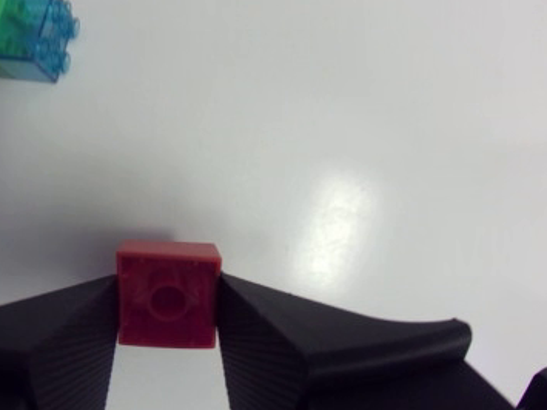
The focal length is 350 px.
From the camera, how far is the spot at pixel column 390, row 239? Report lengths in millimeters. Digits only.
170
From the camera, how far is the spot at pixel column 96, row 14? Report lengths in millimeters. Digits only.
120
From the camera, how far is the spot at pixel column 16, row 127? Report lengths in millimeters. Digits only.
112
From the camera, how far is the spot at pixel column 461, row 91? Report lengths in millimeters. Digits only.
184
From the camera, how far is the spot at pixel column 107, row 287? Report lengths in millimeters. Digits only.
80
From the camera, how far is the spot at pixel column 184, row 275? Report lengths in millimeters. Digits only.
97
